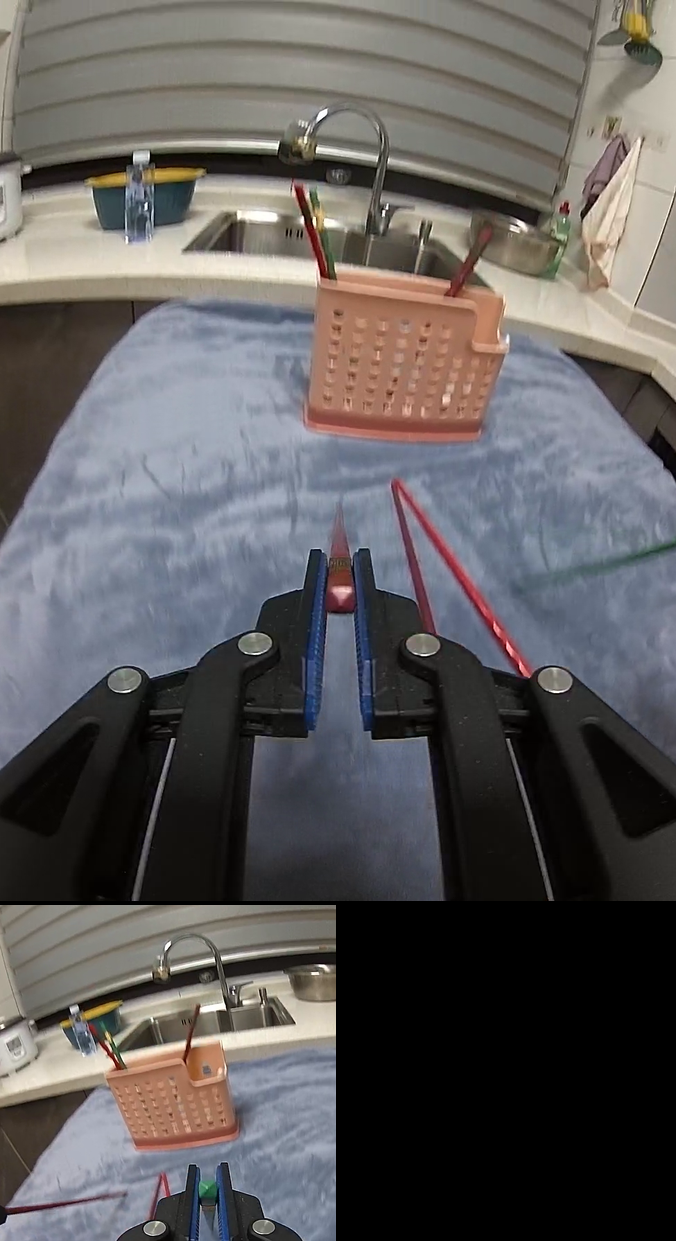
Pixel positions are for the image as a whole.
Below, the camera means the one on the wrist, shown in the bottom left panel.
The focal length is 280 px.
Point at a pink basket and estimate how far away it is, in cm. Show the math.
Location: (176, 1108)
Edges: (162, 1053), (181, 1147)
Size in pixels = √((181 − 162)² + (1147 − 1053)²) = 96 px
Physical size ≈ 15.6 cm
Distance = focal length × physical size ÷ size in pixels = 280 × 15.6 ÷ 96 = 45.5 cm
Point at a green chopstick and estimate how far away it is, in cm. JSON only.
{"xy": [207, 1190], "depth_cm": 11.3}
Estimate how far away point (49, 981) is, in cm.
116.7
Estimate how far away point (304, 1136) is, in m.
0.395
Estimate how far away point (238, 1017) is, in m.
1.052
